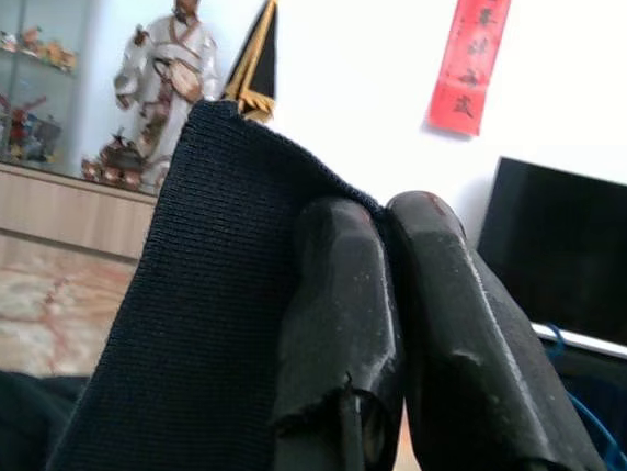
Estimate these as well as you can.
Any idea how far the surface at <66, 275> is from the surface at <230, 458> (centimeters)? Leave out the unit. 85.8
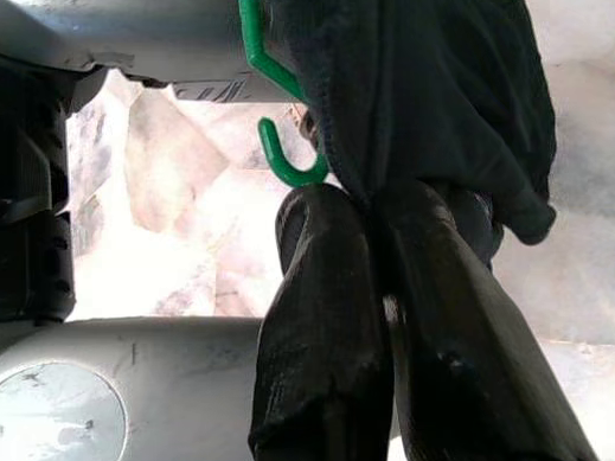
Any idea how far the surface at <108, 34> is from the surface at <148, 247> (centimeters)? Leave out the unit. 91.2
